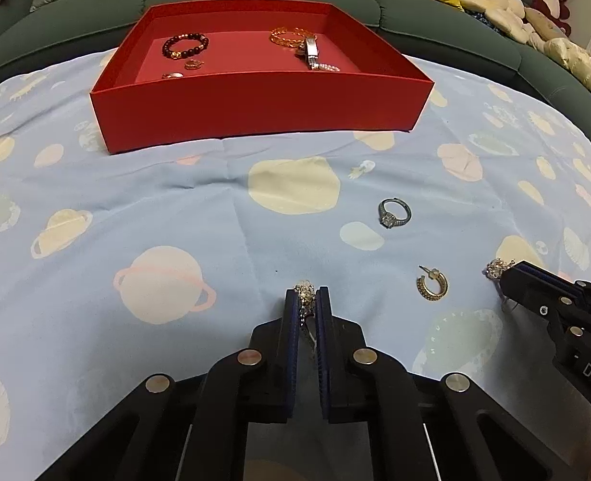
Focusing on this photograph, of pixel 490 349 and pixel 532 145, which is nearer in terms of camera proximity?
pixel 490 349

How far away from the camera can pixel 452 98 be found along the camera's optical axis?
0.285 m

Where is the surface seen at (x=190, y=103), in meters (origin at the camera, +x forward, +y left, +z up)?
(0.158, 0.065, 0.081)

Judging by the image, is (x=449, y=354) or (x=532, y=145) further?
(x=532, y=145)

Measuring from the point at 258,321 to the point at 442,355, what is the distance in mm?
90

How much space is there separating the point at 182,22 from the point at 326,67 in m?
0.203

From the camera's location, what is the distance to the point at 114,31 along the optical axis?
1.848ft

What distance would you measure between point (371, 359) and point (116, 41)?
95.5 cm

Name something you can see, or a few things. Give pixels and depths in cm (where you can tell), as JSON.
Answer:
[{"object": "silver ring", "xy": [393, 213]}, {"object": "red tray", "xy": [259, 113], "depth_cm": 18.0}, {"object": "flower-shaped earring", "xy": [305, 291]}, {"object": "gold bracelet", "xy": [293, 35]}, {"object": "gold hoop earring", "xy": [432, 287]}, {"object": "dark bead bracelet", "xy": [185, 45]}]

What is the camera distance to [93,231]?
0.138 m

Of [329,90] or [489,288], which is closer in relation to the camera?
[489,288]

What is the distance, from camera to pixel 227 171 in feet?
0.546

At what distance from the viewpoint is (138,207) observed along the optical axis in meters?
0.151

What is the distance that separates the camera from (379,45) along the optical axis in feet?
0.776

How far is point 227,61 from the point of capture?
259mm

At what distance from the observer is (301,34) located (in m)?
0.315

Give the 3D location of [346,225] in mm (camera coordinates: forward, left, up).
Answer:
(162, -28, 8)

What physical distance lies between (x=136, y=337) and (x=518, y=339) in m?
0.202
